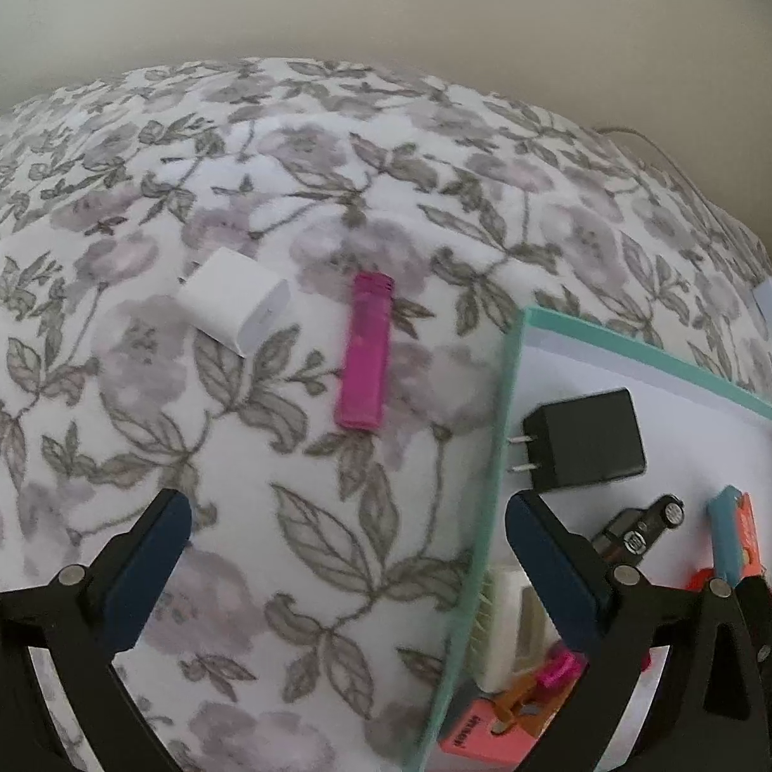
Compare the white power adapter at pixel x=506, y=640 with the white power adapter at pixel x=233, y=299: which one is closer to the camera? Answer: the white power adapter at pixel x=506, y=640
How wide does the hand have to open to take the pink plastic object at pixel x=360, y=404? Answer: 20 mm
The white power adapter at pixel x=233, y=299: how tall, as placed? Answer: 26 mm
